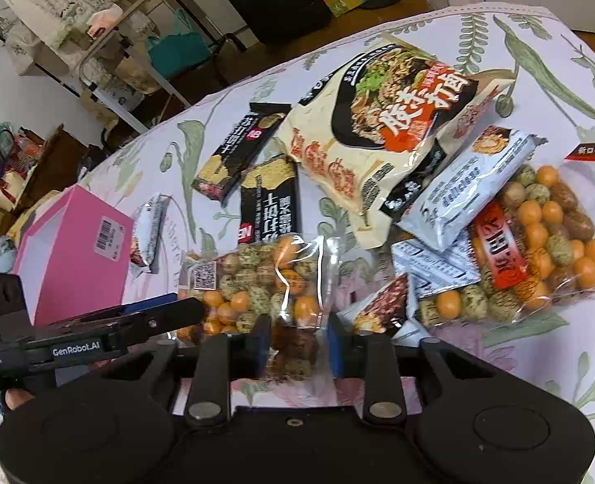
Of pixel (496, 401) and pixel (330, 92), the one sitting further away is pixel (330, 92).
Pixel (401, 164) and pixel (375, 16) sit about 140.9 cm from each other.
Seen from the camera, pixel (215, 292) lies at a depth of 20.0 cm.
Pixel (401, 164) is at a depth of 17.6 cm.
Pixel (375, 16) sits 111.5 cm from the camera.
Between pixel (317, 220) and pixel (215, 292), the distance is 9.5 cm.
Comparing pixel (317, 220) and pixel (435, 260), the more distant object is pixel (317, 220).
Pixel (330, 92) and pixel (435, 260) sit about 15.6 cm from each other.
